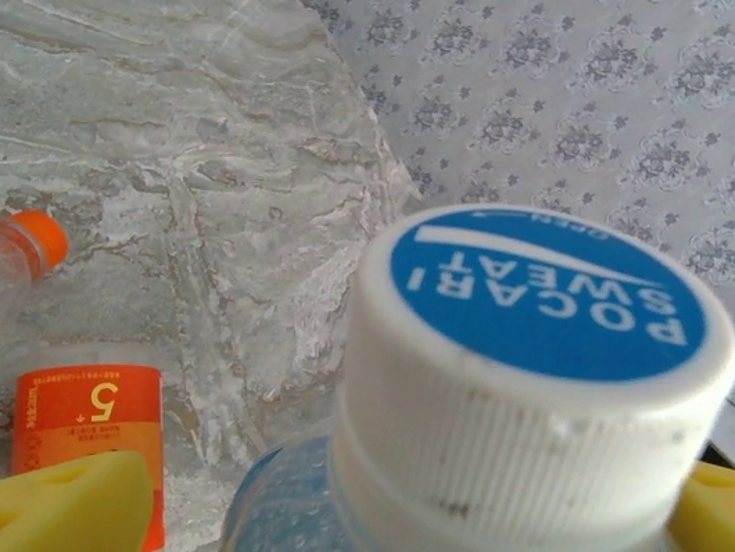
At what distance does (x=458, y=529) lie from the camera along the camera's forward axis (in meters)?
0.056

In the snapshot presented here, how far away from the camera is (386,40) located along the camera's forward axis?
65.1 centimetres

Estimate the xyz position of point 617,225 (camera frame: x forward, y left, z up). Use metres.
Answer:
(0.590, -0.274, 0.055)

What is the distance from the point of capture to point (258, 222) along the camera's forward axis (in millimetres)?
413

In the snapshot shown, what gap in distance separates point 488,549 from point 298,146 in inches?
18.03

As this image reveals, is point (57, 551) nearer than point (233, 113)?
Yes

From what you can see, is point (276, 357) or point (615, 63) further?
point (615, 63)

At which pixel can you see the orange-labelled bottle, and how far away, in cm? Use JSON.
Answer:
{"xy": [89, 430], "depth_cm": 21.2}

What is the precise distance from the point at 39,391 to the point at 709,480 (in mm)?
228

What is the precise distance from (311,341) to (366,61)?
1.359ft

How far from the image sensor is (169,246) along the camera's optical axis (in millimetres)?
346

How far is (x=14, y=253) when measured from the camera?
0.798 ft

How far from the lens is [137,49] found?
1.272ft

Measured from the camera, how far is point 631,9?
0.518m

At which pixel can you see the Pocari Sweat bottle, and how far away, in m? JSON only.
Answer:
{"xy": [535, 402], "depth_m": 0.047}

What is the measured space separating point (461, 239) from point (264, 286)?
13.32 inches

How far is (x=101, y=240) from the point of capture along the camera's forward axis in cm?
31.3

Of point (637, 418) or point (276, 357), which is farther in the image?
point (276, 357)

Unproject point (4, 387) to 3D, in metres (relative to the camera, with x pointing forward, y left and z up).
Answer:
(0.250, 0.167, -0.051)
